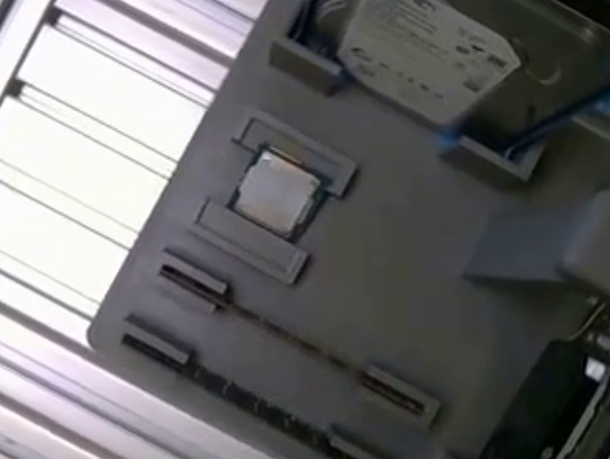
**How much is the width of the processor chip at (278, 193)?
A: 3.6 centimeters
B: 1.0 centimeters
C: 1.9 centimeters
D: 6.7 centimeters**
A

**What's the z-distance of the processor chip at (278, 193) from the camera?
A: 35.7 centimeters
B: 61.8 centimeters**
A

